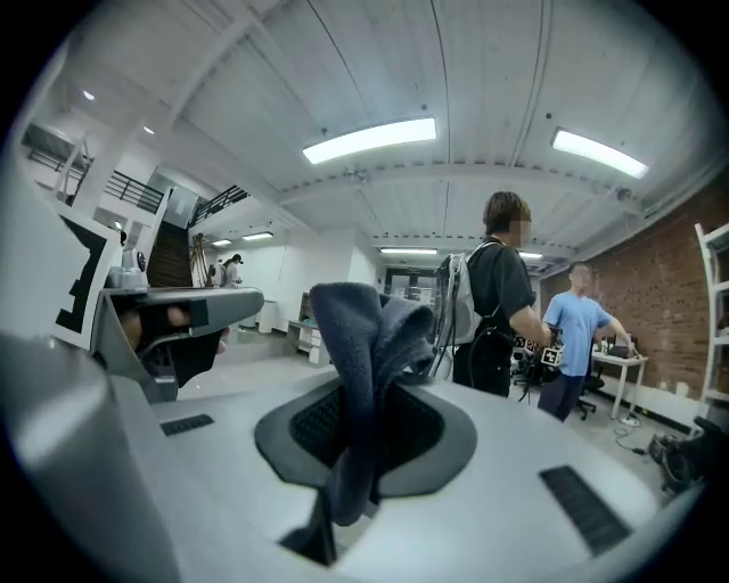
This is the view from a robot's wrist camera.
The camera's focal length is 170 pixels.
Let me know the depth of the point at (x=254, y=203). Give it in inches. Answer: Roughly 110.6 in from the viewpoint.
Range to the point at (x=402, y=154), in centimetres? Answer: 164.8 cm.
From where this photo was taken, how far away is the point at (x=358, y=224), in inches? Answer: Depth: 137.1 in.
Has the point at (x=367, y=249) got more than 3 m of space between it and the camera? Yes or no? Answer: Yes.
